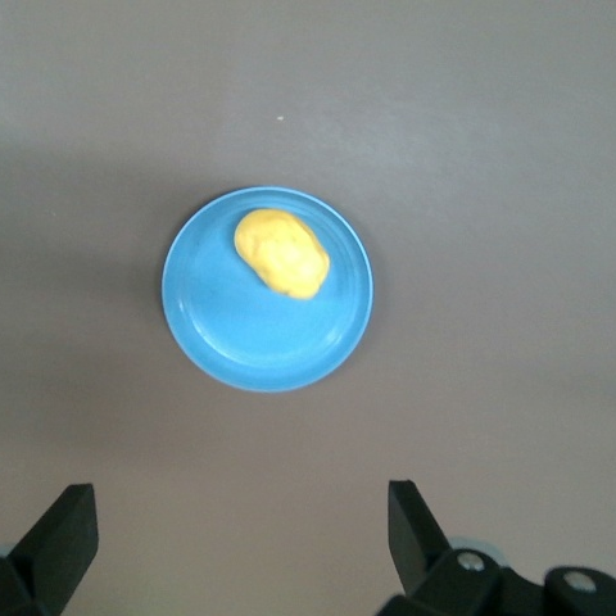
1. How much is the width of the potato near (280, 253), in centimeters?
6 cm
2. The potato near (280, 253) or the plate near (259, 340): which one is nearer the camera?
The potato
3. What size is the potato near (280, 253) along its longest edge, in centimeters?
9 cm
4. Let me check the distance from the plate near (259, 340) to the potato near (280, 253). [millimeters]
106 mm
